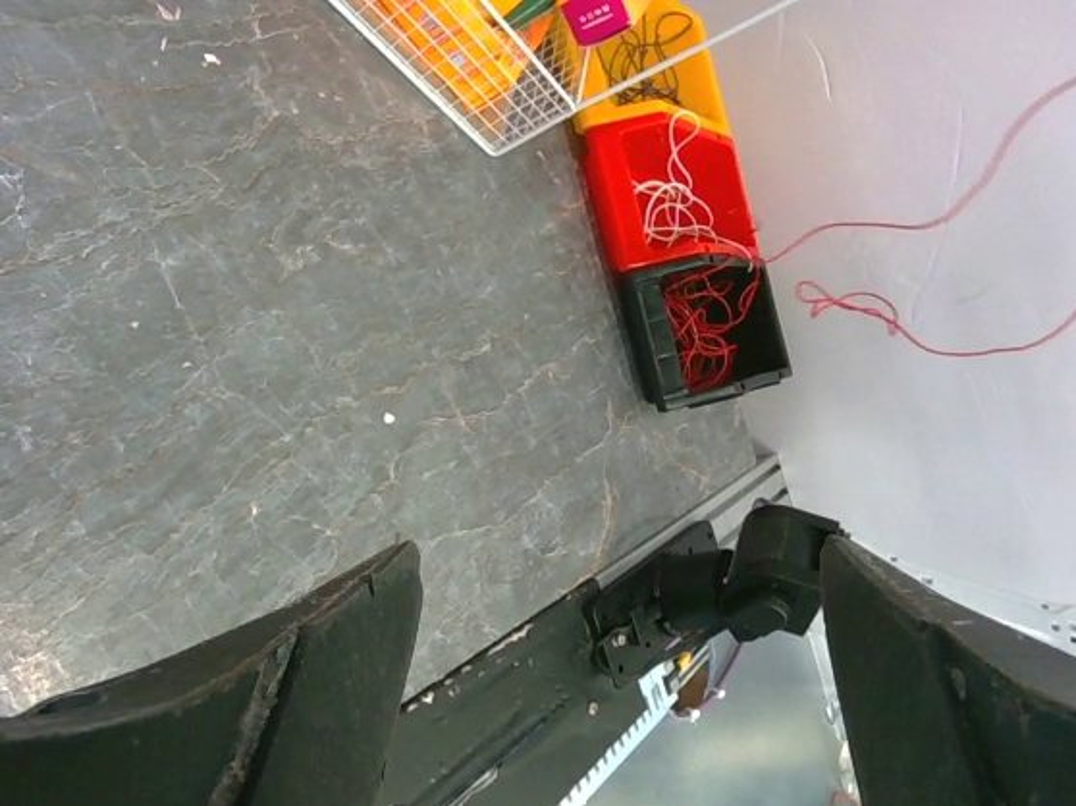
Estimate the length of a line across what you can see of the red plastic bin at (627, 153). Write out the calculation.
Real size: about 12.1 cm
Edge pixels: (656, 113), (678, 258)
Apparent size = sqrt((678 - 656)^2 + (258 - 113)^2) = 147 px
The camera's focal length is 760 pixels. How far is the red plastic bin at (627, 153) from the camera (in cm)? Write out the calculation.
Distance = focal length * real size / apparent size = 760 * 12.1 / 147 = 62.6 cm
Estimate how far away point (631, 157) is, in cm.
63.0
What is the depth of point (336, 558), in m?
0.390
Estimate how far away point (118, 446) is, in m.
0.315
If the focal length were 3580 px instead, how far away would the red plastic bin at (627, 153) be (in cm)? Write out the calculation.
Distance = focal length * real size / apparent size = 3580 * 12.1 / 147 = 294.7 cm
